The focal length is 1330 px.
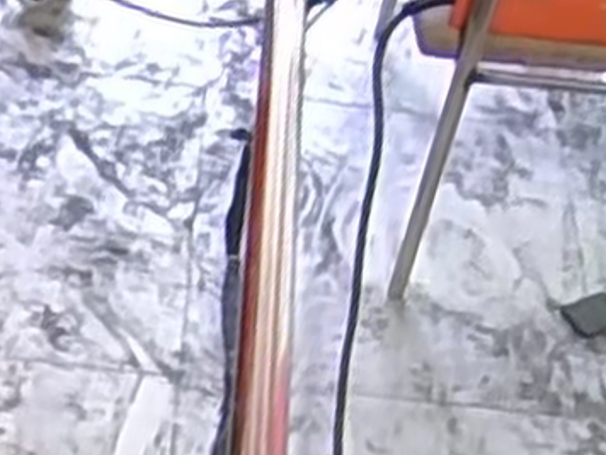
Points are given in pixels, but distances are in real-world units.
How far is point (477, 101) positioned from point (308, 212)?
1.066ft

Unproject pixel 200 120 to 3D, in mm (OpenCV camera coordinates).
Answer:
(-159, -165, 2055)

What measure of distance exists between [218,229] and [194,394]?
27.3 cm

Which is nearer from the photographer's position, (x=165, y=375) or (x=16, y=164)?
(x=165, y=375)

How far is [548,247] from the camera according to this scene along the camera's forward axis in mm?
1946

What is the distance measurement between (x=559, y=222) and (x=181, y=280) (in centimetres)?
56.4

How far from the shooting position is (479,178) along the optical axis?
2.035 meters

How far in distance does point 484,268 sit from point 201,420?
0.478 metres

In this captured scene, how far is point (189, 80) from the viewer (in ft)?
7.021

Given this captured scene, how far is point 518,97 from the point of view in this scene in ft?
6.668

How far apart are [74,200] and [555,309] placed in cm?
71.2

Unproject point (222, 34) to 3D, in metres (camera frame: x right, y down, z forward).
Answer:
(-0.132, -0.314, 2.183)

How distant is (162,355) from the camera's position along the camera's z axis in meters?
1.789

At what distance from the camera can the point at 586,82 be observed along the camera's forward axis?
158.2 cm

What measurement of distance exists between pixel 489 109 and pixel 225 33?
0.448 metres

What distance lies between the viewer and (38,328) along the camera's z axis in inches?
71.11

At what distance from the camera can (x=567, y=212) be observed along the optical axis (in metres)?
1.984

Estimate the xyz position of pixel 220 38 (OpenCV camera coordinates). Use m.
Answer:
(-0.135, -0.307, 2.175)

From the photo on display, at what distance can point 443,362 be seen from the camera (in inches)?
70.74
